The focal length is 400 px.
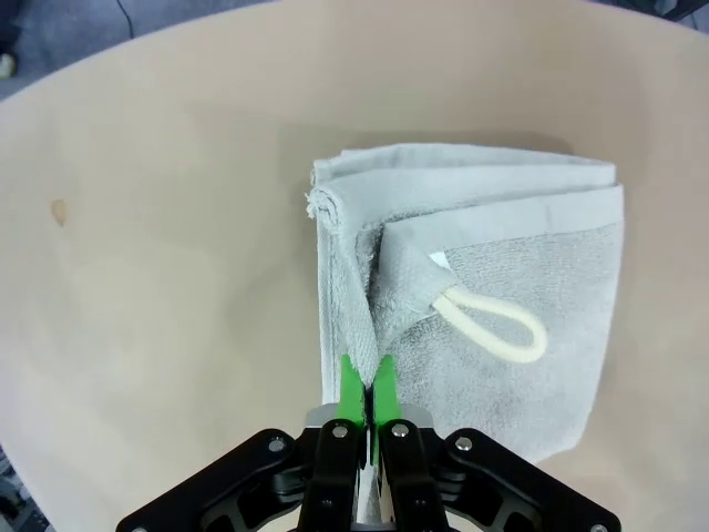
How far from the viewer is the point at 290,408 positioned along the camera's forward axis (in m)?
0.260

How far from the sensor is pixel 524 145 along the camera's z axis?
0.202 m

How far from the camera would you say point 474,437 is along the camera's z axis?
0.098 m

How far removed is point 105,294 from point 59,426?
0.590ft

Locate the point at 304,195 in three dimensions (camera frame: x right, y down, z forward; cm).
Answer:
(-2.8, -4.3, 21.8)

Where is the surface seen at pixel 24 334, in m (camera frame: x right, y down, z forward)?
(-0.292, 0.053, 0.266)

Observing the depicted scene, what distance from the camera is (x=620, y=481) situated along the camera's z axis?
0.270 m

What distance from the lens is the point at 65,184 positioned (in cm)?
22.4

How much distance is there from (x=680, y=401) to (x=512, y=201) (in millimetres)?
252

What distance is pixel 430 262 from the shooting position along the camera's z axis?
17.3 cm

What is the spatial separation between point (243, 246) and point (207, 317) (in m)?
0.054

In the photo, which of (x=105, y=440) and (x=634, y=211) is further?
(x=105, y=440)

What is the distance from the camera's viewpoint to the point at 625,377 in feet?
0.783

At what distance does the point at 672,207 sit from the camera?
0.663ft

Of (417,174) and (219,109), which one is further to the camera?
(219,109)

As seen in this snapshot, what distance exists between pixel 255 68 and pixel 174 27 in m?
0.064

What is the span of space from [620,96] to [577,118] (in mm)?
36

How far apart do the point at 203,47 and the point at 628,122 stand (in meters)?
0.256

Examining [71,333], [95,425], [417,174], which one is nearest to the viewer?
[417,174]

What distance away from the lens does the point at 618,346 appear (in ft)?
0.762

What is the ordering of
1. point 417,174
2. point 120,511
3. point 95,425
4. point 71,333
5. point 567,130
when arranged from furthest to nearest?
point 120,511 > point 95,425 > point 71,333 > point 567,130 > point 417,174

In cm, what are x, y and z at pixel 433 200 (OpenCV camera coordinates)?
(3.5, -3.3, 17.6)
